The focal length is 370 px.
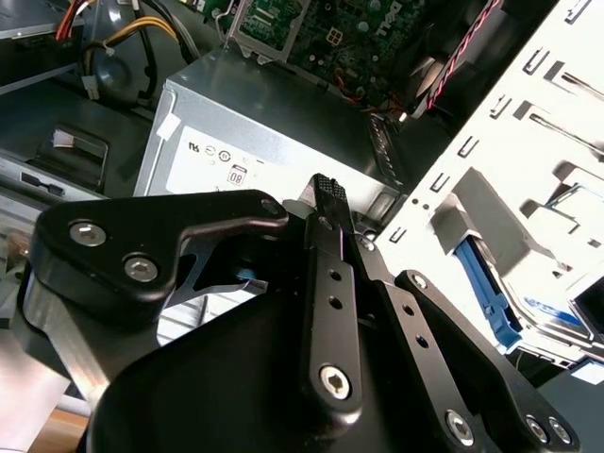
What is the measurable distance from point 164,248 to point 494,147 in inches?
14.07

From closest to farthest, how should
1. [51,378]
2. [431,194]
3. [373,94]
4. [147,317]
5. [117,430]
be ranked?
[117,430] → [147,317] → [431,194] → [373,94] → [51,378]

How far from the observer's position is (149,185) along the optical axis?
0.713ft

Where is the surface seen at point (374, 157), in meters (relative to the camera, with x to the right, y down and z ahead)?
(0.047, -0.043, 0.240)

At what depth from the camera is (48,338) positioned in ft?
0.257

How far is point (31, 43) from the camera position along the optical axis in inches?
9.82

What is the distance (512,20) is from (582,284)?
1.358 feet

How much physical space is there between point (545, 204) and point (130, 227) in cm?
41.9

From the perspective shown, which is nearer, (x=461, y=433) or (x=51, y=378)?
(x=461, y=433)

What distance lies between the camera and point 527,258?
0.251 metres

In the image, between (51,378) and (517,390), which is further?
(51,378)

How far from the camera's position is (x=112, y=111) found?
1.099ft

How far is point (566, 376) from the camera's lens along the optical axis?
1734mm

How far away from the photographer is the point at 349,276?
0.097m

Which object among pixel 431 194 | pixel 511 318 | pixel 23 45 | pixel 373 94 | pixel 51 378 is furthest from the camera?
pixel 51 378

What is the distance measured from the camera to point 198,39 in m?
0.307

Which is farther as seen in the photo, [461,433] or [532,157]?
[532,157]

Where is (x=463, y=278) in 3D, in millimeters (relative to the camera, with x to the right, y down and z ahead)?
(198, 66, 452)

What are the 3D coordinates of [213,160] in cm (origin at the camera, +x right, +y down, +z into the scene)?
(-4.8, -3.5, 20.7)

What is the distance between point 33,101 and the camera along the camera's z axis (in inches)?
11.55

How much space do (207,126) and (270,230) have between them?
110 mm

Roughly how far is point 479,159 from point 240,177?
259 millimetres

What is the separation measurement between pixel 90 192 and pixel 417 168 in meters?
0.194
